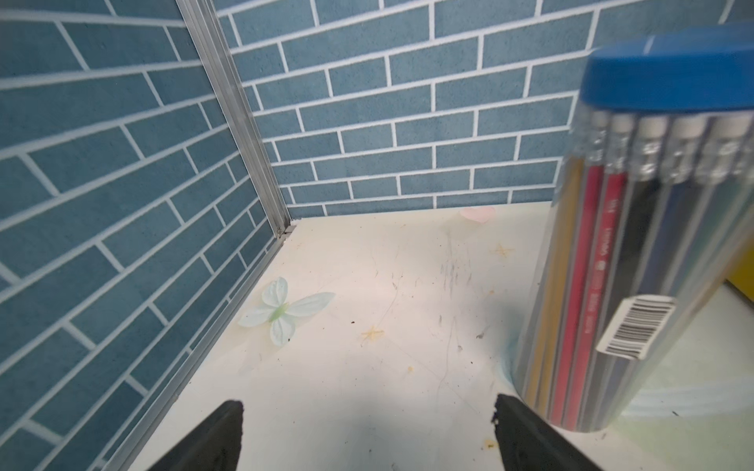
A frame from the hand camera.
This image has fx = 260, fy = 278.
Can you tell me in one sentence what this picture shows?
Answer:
A clear container of pencils with a blue top stands on a marked white surface, with blue brick-patterned walls behind it and my two dark gripper fingers in the foreground.
Find: distance between gripper tips and the blue lid seen at (668, 79). Measure in centimeters.
Answer:
The gap is 13.1 centimeters.
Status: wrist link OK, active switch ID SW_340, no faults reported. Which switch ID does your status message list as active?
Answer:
SW_340
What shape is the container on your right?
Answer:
Roughly cylindrical
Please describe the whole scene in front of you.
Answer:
I see a worn white surface with a faint flower print and some scuff marks, bordered by walls in a blue brick pattern with pale lines. On the right is a clear container full of pencils, with a blue top and a barcode label. My two dark gripper fingers show at the bottom edge, with nothing held between them.
